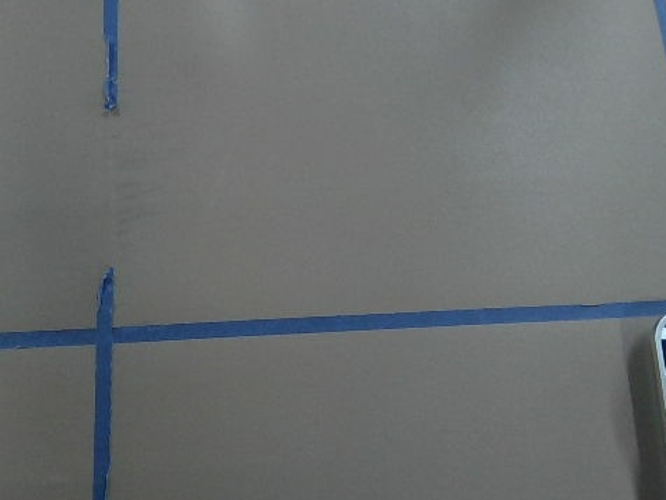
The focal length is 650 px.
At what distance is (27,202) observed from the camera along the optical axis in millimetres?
406

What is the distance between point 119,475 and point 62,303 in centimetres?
10.8

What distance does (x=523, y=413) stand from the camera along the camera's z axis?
15.78 inches

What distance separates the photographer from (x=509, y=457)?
0.393 meters

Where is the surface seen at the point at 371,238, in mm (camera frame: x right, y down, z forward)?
(25, -7, 421)

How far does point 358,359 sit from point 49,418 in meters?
0.186

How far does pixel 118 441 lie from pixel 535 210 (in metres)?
0.300

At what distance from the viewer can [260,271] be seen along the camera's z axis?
40.9 cm

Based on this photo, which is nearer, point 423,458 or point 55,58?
point 423,458

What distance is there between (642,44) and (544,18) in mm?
73

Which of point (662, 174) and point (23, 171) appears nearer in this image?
point (23, 171)

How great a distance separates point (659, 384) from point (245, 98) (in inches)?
12.47

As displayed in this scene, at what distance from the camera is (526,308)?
0.418 m

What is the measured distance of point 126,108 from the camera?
428 mm

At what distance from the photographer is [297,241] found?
416 millimetres

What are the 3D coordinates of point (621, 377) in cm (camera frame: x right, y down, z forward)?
(18.1, 8.0, 41.2)

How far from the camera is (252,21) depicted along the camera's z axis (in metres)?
0.453

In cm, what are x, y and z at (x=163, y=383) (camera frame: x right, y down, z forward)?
(-10.2, 7.9, 38.6)

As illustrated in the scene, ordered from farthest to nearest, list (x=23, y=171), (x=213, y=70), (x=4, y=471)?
1. (x=213, y=70)
2. (x=23, y=171)
3. (x=4, y=471)

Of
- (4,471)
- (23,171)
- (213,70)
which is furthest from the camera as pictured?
(213,70)

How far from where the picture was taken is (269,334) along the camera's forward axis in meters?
0.399

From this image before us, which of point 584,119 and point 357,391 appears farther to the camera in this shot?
point 584,119

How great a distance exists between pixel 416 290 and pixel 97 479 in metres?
0.221
